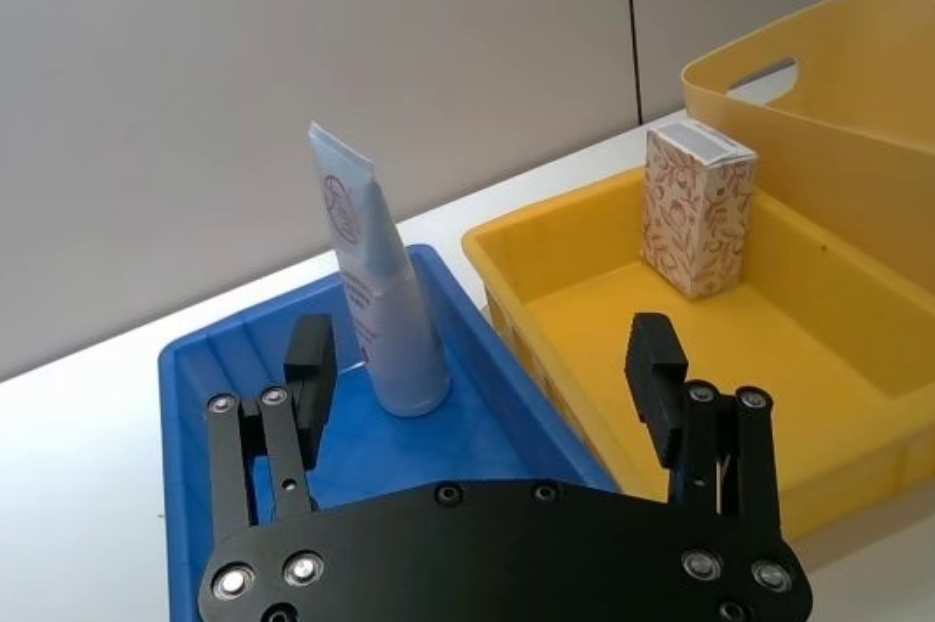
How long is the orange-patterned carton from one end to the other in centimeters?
Approximately 10.1 centimetres
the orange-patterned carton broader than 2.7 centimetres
Yes
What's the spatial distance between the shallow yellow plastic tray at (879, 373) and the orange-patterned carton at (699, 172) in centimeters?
Approximately 13.5 centimetres
